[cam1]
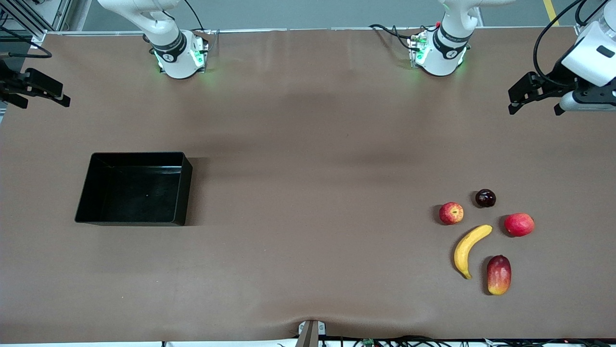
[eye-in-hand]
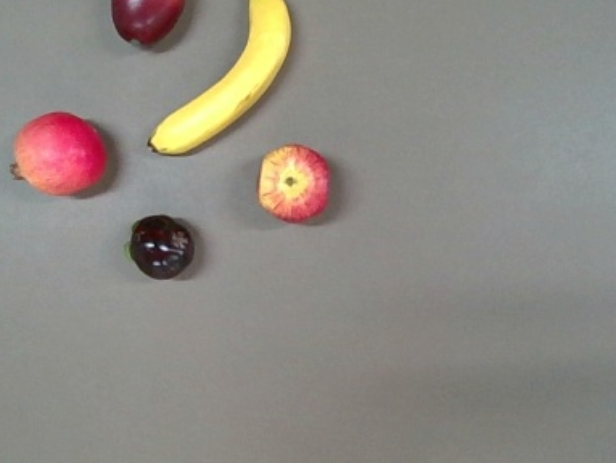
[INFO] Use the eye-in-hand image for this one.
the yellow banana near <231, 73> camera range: 58.8cm
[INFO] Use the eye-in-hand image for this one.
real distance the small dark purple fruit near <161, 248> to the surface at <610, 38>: 46.8cm
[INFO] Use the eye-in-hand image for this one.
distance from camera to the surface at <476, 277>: 61.9cm
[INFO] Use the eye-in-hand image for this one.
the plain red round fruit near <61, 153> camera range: 55.7cm
